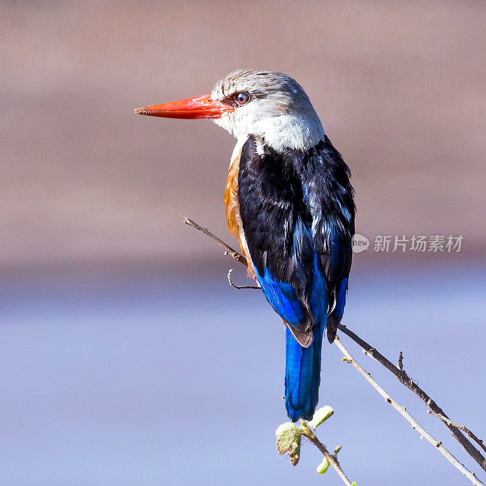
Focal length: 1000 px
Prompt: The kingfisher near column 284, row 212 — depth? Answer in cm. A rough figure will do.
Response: 46 cm.

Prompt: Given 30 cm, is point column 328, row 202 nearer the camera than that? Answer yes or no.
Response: No.

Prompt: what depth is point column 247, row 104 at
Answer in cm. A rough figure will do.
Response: About 52 cm from the camera.

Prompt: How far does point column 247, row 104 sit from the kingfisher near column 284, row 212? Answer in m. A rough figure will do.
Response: 0.08 m or so.

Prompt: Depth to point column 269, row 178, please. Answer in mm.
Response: 472 mm or so.

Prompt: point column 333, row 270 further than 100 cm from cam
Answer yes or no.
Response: No.

